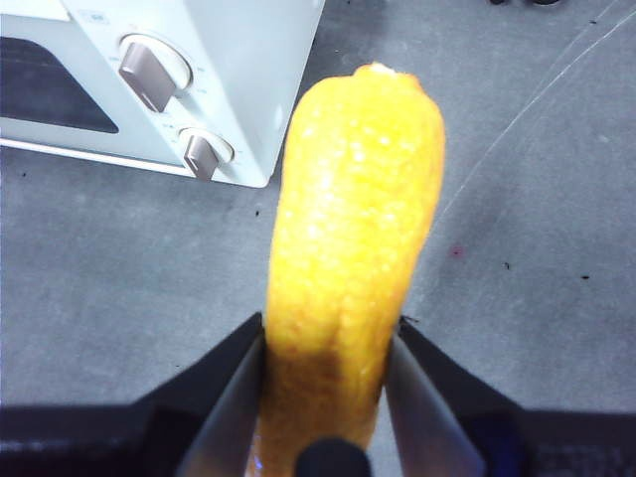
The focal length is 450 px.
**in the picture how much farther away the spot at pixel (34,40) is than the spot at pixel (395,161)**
14.4 centimeters

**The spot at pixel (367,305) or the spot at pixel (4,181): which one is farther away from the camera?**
the spot at pixel (4,181)

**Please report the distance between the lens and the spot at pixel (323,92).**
9.8 centimeters

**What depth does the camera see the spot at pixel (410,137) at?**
9.4 centimeters

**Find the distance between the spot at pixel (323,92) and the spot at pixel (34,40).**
21.9 centimeters

